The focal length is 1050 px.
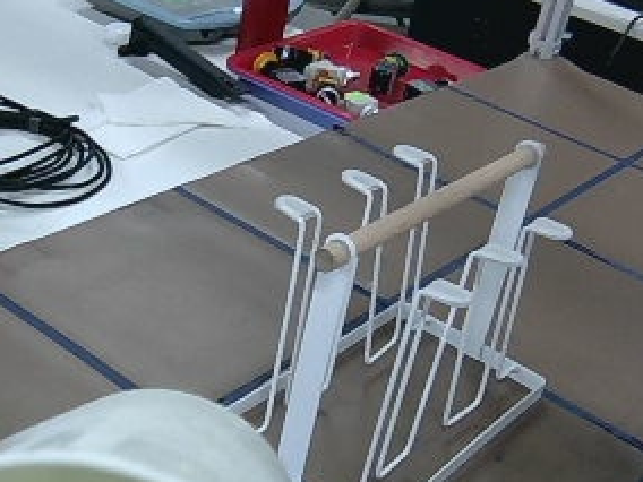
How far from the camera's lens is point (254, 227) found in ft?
3.080

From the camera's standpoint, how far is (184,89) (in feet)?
4.613

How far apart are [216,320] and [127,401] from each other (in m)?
0.601

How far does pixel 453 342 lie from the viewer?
2.637ft

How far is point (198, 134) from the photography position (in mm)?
1289

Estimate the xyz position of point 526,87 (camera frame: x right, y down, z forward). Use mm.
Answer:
(264, -199, 1386)

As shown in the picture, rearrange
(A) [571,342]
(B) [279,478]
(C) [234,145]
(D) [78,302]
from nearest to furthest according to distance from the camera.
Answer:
(B) [279,478], (D) [78,302], (A) [571,342], (C) [234,145]

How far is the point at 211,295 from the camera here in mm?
828

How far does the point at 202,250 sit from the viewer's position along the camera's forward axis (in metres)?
0.888

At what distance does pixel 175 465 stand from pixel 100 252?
0.720m

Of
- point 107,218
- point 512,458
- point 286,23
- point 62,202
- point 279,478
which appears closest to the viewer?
point 279,478

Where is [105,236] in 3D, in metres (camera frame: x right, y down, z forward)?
(-0.184, -0.004, 0.882)

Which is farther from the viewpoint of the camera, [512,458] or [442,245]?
[442,245]

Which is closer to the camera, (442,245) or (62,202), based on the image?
(442,245)

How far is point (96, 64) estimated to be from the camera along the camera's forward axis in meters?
1.450

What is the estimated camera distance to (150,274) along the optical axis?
842 millimetres

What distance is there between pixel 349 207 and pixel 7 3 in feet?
2.886

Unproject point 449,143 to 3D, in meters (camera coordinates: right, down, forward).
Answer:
(0.142, -0.108, 1.185)

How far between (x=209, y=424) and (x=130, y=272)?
65.7 cm

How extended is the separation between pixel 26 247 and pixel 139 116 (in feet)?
1.609

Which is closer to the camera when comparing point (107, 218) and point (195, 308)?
point (195, 308)

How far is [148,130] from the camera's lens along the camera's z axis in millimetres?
1280

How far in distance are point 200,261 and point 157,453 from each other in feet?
2.345
